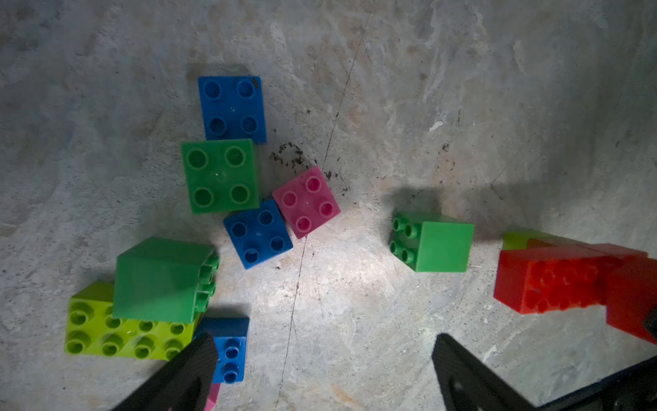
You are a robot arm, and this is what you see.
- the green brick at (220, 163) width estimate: 3.2 centimeters
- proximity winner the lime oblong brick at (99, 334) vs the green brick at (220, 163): the green brick
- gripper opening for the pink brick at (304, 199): 3.2 centimeters
